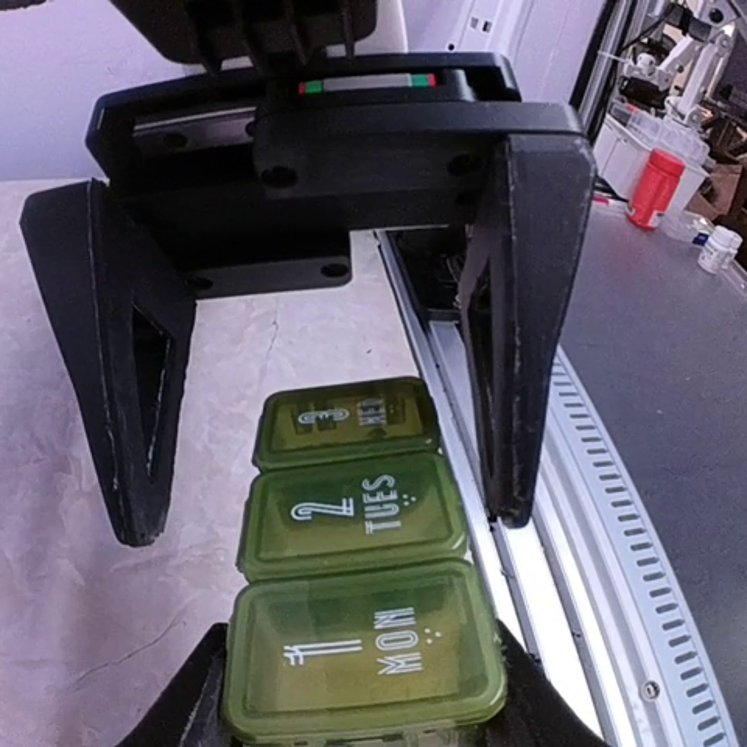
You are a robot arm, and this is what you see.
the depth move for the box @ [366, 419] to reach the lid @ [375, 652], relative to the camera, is closer
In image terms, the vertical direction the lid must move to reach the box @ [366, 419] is up.
